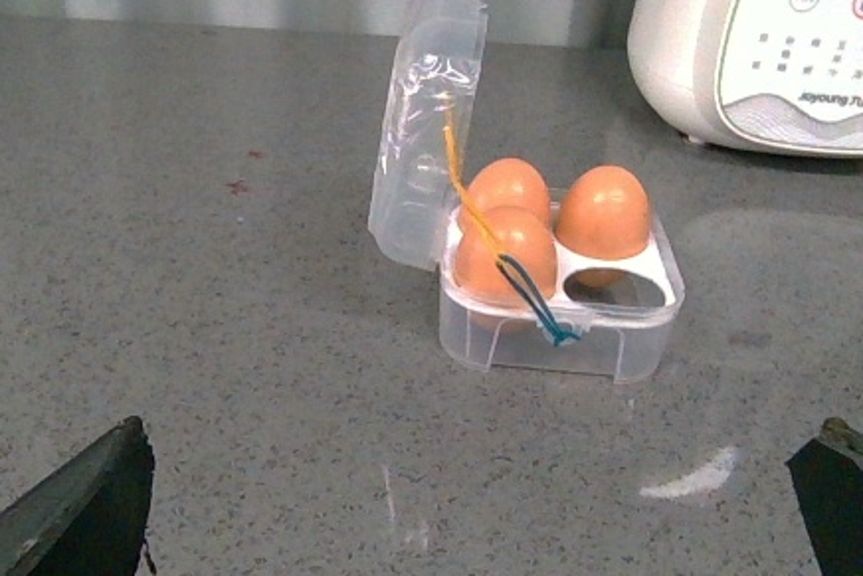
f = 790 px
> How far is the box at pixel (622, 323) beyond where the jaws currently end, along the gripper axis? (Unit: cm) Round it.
Depth-wise, along the approach, the box at pixel (622, 323) lies in front of the fingers by 18 centimeters.
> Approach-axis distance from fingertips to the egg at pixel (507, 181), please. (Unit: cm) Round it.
The forward offset of the egg at pixel (507, 181) from the gripper's fingertips along the approach axis is 24 centimeters.
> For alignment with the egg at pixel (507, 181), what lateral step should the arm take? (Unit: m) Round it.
Lining my fingers up with the egg at pixel (507, 181) takes a sideways move of 0.04 meters to the right.
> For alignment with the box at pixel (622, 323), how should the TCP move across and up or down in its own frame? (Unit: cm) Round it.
Aligning the claw with the box at pixel (622, 323) in the gripper's own frame takes 8 centimeters to the right and 10 centimeters down.
